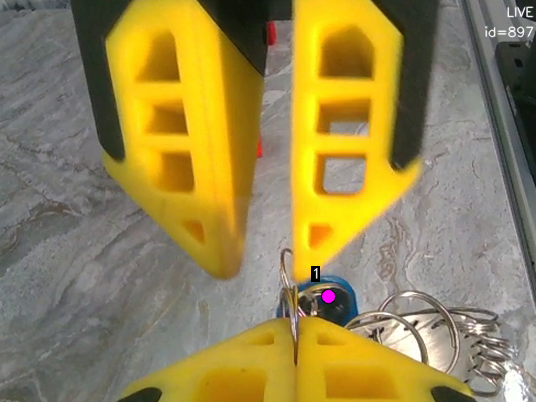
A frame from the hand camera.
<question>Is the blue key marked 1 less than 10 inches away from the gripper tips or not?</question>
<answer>Yes</answer>
